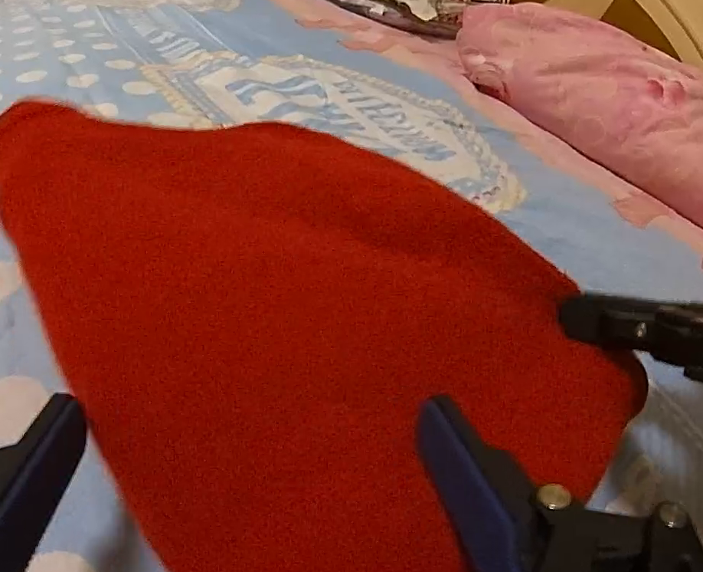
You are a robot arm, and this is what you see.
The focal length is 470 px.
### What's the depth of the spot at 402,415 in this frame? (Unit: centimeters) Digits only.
14.2

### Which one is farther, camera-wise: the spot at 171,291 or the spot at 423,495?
spot at 171,291

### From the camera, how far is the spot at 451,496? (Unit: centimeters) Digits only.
9.9

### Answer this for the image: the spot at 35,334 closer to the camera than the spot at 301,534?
no

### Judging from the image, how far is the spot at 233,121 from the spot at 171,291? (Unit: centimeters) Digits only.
22.7

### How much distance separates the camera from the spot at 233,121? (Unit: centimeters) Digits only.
33.5

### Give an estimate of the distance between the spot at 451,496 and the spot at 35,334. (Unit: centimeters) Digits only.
16.8

